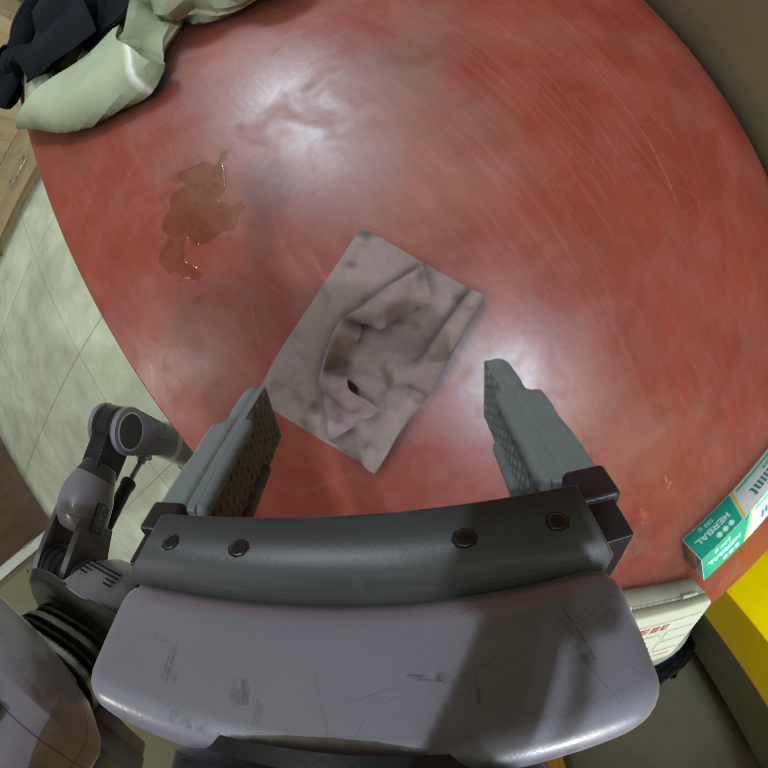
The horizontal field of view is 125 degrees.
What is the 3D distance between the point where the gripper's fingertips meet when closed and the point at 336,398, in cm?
6.2

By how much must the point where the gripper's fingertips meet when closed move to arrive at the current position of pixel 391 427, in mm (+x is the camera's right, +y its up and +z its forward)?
(8, -20, 70)

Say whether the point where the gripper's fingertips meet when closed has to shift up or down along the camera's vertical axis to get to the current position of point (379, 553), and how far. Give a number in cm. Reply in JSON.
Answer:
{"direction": "down", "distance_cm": 2.2}

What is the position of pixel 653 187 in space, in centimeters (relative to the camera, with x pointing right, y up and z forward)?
(20.0, 14.6, 17.7)

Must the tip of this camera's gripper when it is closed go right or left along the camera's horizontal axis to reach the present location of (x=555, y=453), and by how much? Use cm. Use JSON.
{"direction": "right", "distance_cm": 4.9}

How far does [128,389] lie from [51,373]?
555 millimetres

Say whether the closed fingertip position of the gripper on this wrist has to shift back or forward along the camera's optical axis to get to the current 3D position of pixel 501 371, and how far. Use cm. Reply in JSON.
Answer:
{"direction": "back", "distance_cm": 2.2}

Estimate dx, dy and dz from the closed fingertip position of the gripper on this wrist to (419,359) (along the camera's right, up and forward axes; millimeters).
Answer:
(25, 22, 59)

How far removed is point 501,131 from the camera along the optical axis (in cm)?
18.0

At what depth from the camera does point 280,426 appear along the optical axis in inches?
9.33

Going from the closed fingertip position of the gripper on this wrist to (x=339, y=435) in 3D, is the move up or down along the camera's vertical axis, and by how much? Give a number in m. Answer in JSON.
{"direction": "down", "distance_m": 0.027}

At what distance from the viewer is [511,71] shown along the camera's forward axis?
16.6cm

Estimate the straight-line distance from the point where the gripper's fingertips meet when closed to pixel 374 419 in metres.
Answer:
0.074

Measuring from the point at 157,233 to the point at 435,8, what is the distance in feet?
0.902

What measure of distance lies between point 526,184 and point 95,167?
13.95 inches

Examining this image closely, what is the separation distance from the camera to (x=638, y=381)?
0.213m

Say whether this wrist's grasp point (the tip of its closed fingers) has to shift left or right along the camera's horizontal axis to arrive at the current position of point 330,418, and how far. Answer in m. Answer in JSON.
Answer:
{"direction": "left", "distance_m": 0.031}

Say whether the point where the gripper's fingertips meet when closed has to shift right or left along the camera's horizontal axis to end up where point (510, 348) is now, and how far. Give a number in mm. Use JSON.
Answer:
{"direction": "right", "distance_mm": 85}

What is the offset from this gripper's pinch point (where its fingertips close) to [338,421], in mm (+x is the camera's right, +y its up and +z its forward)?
(-26, -17, 72)

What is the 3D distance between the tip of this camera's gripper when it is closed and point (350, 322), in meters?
0.074
